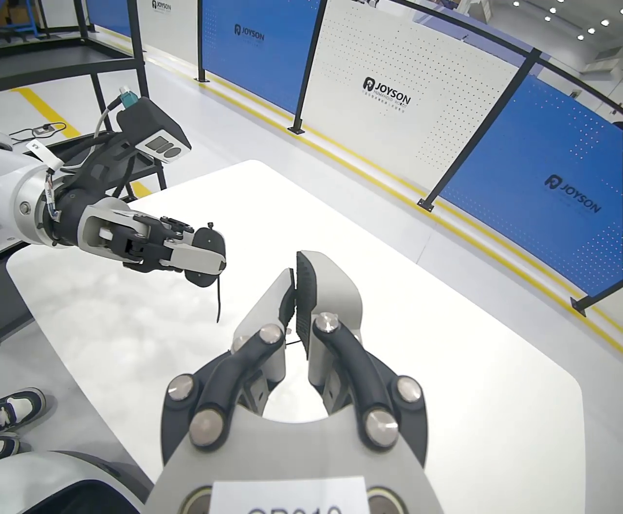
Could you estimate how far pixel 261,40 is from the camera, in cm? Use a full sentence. The camera sees pixel 261,40 at a depth of 158.4 centimetres.
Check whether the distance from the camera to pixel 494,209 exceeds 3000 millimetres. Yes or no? No
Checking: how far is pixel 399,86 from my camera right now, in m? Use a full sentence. The estimated depth of pixel 399,86 from the camera is 1.400 metres.
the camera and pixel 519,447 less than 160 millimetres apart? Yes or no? No
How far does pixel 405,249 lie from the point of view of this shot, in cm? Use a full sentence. The camera is separated from pixel 405,249 by 146.6 centimetres.
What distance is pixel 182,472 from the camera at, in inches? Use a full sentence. The range from the camera to pixel 182,472 is 1.9 inches.
